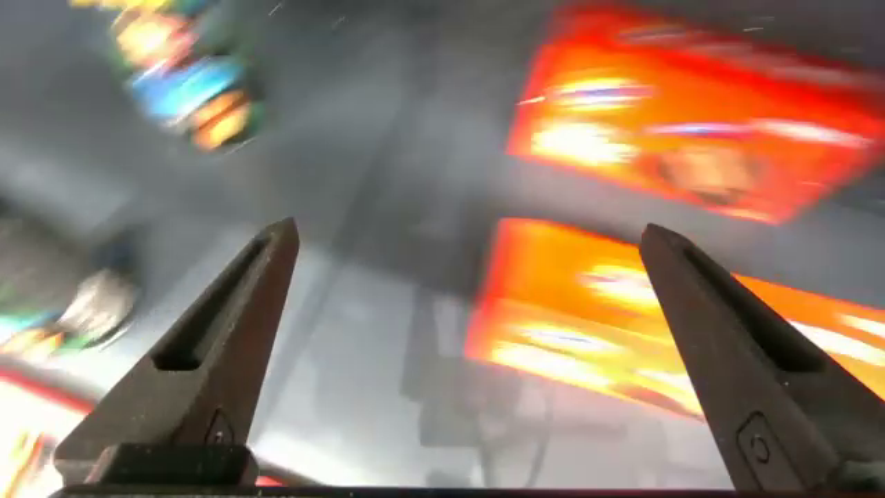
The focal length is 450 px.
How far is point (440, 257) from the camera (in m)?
0.324
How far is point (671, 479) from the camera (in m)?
0.256
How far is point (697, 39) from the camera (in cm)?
31.0
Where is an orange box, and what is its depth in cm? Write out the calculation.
Pixel: (733, 125)
Edges: (679, 198), (722, 37)
Apparent span = √((722 − 679)² + (198 − 37)²) = 167 px
Physical span ≈ 11.7 cm
Distance = focal length × physical span / apparent span = 450 × 11.7 / 167 = 31.5 cm
